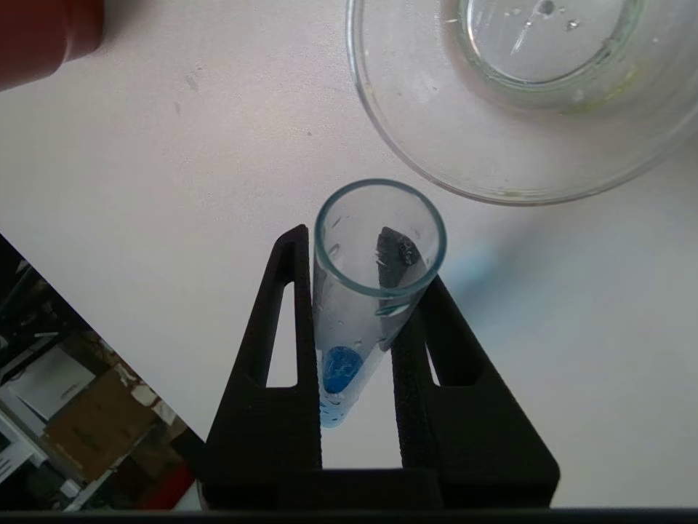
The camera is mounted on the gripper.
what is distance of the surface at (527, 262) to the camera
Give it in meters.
approx. 0.190 meters

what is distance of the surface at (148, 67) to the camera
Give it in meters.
approx. 0.223 meters

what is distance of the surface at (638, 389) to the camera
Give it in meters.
approx. 0.198 meters

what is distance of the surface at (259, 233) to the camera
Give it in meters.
approx. 0.250 meters

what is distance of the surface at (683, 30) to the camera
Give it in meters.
approx. 0.133 meters

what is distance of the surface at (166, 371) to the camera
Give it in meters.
approx. 0.395 meters

